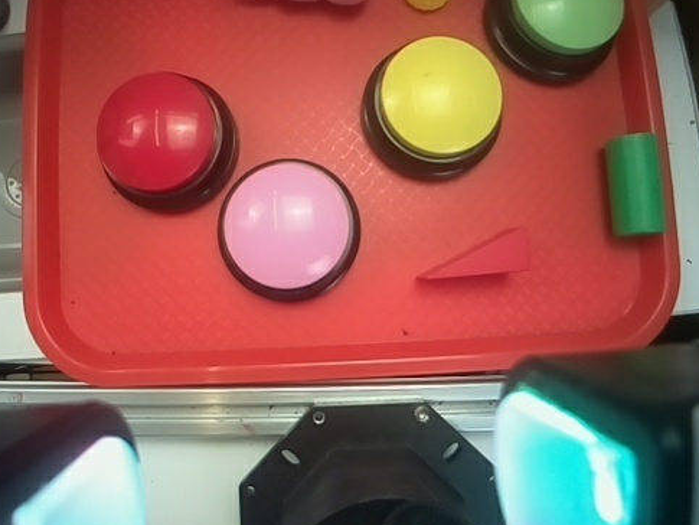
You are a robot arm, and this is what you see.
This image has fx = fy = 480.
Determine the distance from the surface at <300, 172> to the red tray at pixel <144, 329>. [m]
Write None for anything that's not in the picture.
~0.141 meters

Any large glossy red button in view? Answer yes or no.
Yes

